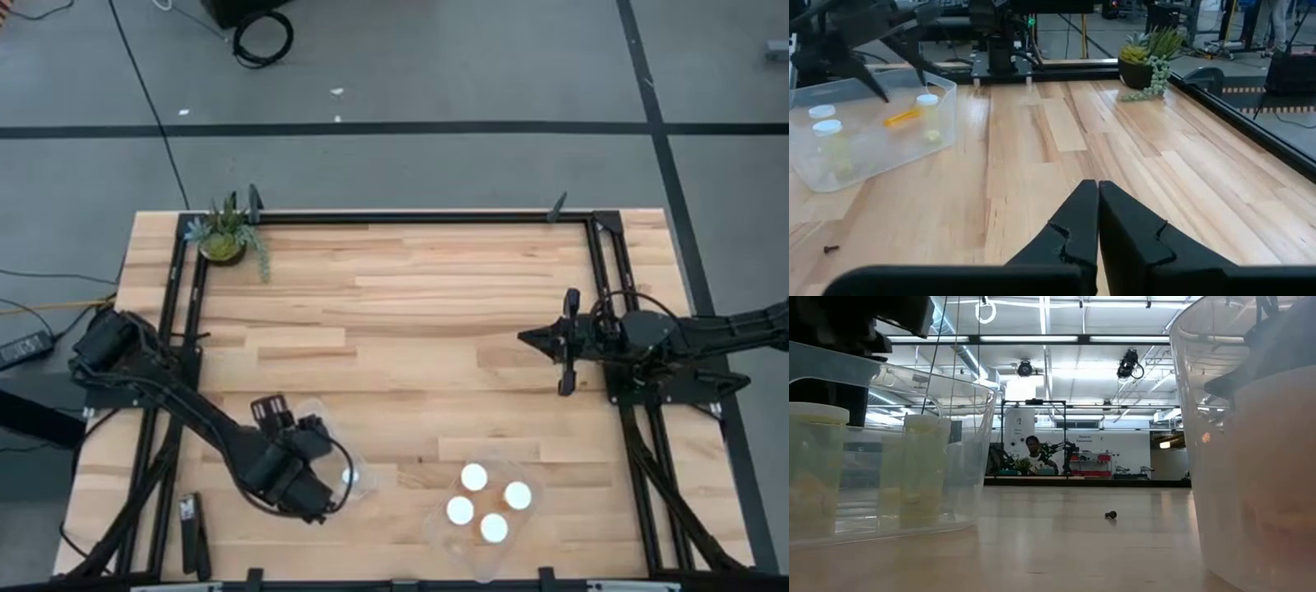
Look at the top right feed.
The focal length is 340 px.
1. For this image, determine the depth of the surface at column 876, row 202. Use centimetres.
36.7 cm
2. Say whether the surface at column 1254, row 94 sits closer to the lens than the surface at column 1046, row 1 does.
No
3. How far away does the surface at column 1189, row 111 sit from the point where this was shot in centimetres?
59.6 cm
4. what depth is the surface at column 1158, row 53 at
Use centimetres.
65.9 cm
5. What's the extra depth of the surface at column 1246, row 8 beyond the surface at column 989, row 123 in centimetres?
367.2 cm
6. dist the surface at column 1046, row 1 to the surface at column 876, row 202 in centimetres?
93.5 cm
